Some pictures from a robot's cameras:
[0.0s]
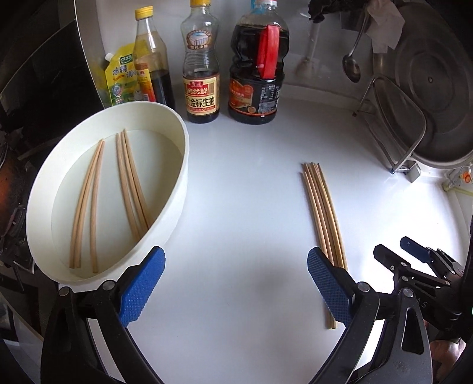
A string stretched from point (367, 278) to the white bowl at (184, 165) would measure 11 inches.
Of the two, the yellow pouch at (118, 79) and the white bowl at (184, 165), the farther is the yellow pouch.
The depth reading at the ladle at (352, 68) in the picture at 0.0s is 10 inches.
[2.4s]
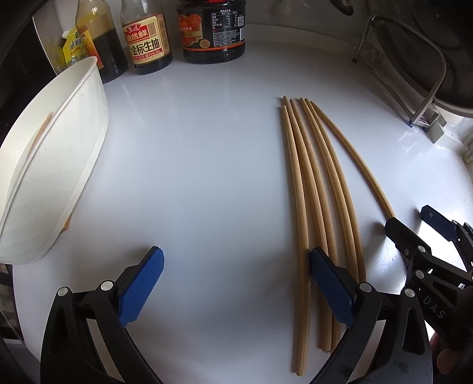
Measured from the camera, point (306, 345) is 3 inches away.
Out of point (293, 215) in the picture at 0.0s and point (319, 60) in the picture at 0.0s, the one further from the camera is point (319, 60) in the picture at 0.0s.
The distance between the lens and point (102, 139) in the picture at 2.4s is 6 inches.
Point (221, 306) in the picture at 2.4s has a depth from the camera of 4 inches.
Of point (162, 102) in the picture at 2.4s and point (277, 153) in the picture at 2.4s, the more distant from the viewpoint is point (162, 102) in the picture at 2.4s.
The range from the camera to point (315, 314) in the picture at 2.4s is 4 inches.
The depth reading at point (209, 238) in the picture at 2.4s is 5 inches.
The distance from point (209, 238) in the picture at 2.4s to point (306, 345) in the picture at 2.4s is 4 inches.
